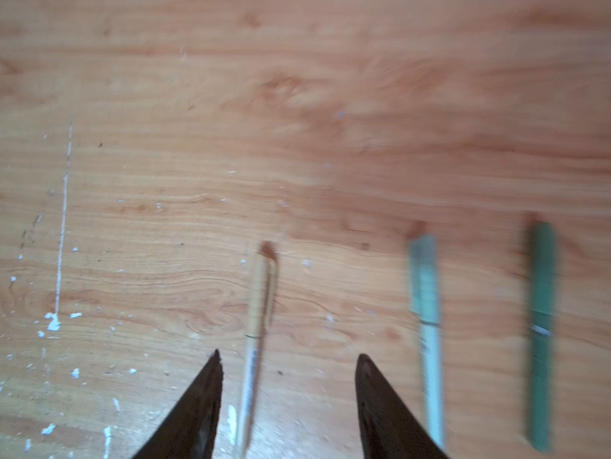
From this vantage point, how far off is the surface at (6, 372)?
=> 20.6 centimeters from the camera.
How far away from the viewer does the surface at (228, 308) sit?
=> Looks like 20.3 centimeters.
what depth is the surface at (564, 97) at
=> It's roughly 21.1 centimeters from the lens.
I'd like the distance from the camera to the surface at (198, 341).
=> Somewhere near 20.1 centimeters.
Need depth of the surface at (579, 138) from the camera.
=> 20.7 centimeters or so.
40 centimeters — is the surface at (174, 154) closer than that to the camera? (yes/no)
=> Yes
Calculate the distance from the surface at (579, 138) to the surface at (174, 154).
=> Around 32.4 centimeters.
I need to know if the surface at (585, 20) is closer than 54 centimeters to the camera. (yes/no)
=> Yes
